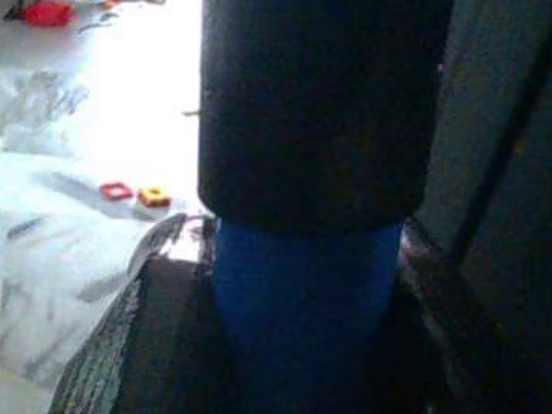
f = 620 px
Tell me the distance between the camera and the point at (136,344). Give it in cm. Just the number. Answer: 6.3
the point at (74,315) further from lens than the blue broom handle seen at (300,304)
Write 1 for yes and 0 for no. Answer: 1
How much further from the lens than the point at (350,278) is the point at (52,310)? Give it in cm. Just the number. Answer: 107.7
